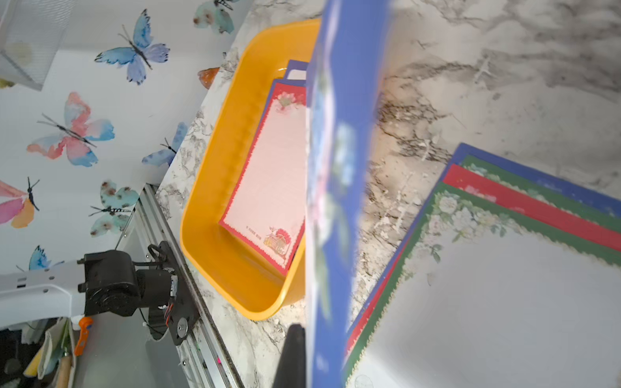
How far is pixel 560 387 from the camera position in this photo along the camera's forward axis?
20.7 centimetres

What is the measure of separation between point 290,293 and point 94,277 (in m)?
0.32

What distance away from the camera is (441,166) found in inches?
11.43

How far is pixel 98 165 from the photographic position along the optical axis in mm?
595

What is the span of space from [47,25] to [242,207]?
1.171 feet

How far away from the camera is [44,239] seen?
586 mm

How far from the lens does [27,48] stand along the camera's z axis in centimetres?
34.1

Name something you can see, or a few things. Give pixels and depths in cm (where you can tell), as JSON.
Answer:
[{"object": "red-bordered sheet", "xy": [270, 184], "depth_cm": 41.4}, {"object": "blue-bordered sheet", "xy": [346, 138]}]

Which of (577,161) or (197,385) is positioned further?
(197,385)

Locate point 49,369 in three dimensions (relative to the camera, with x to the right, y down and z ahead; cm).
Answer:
(-65.2, 40.8, 63.7)

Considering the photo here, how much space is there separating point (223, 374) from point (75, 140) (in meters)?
0.54

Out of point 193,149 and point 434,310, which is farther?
point 193,149

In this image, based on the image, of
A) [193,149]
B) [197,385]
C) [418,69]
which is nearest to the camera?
[418,69]

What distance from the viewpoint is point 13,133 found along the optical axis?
48.1 centimetres

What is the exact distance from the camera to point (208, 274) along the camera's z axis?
35.7 cm

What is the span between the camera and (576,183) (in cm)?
22.9

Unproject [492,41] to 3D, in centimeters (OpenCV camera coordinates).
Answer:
(19.4, -15.2, 28.9)

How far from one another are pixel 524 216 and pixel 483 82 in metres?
0.14
